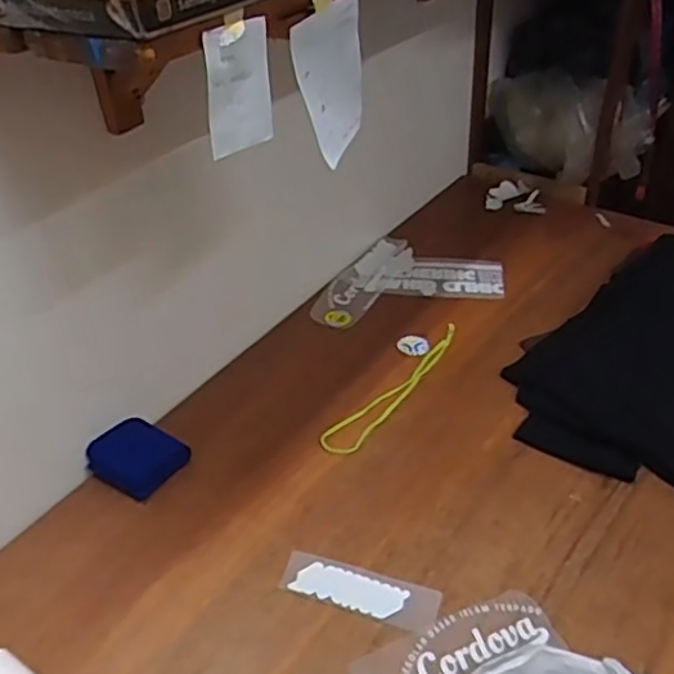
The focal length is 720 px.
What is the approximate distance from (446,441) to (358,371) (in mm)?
217

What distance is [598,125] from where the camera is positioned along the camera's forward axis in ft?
5.30

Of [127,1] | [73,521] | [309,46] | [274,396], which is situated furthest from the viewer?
[274,396]

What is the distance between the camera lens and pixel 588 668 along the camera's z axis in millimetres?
776

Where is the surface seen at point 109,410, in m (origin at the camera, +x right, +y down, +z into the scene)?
(-0.342, 0.112, 1.080)

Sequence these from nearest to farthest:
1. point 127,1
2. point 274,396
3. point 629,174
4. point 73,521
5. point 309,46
point 127,1, point 309,46, point 73,521, point 274,396, point 629,174

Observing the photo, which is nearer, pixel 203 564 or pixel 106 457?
pixel 203 564

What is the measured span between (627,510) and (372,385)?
1.430 ft

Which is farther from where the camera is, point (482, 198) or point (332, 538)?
point (482, 198)

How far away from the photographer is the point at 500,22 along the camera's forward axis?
1.72m

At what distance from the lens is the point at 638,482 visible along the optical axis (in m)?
1.01

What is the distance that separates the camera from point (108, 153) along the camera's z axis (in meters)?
0.96

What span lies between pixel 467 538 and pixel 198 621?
36.4 cm

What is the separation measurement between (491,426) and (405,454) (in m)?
0.15

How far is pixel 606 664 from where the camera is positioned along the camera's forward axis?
781mm

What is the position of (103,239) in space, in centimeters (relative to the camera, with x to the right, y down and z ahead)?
(-32.9, -13.7, 100.8)

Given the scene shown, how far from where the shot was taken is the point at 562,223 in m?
1.66

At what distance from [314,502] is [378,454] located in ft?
0.43

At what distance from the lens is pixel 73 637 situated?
2.834 feet

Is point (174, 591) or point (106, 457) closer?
point (174, 591)

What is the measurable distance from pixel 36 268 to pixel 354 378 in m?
0.54

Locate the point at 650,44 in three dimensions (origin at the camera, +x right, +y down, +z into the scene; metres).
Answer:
(0.685, -0.640, 1.565)

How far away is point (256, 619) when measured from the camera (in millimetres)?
882
